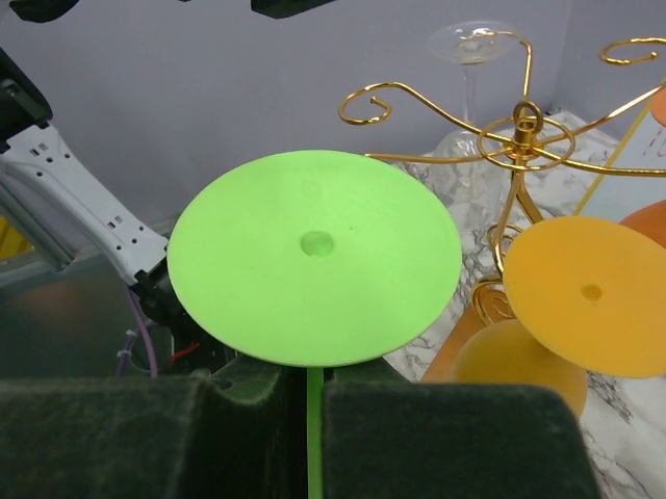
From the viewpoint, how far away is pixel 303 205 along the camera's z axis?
11.1 cm

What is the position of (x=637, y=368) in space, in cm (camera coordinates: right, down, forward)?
(10.7, 4.1, 14.4)

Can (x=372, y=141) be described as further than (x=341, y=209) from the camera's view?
Yes

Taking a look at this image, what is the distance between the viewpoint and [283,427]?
0.080 m

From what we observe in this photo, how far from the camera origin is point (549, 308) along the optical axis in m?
0.160

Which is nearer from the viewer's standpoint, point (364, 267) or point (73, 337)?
point (364, 267)

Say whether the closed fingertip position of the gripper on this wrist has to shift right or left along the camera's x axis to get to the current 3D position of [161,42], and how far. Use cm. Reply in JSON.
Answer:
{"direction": "left", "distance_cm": 25.0}

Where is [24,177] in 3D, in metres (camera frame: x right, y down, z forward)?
(-0.323, -0.078, 0.417)

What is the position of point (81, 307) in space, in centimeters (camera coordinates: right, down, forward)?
(-42.6, 9.2, 67.5)

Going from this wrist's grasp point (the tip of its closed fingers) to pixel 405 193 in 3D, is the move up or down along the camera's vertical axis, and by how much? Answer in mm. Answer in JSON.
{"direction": "up", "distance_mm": 36}

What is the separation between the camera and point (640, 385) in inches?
17.43

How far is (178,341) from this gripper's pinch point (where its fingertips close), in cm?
49.3

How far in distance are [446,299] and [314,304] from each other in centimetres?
3.0

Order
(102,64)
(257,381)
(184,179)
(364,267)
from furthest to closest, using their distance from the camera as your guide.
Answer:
1. (184,179)
2. (102,64)
3. (364,267)
4. (257,381)

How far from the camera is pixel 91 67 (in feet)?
1.936

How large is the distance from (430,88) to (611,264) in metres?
0.677

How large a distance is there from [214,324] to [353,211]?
46 millimetres

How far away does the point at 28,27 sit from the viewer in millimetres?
540

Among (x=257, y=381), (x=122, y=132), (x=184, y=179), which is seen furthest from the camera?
(x=184, y=179)

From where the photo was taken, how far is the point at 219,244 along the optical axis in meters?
0.101

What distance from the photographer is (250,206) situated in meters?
0.110

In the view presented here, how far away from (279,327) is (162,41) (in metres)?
0.648

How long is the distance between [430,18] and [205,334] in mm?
626

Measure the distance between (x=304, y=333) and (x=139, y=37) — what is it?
0.655m

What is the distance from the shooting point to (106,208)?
0.456 meters

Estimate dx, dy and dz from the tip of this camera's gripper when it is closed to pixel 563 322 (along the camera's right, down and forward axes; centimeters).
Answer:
(9.4, 0.8, 0.7)

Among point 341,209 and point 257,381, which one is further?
point 341,209
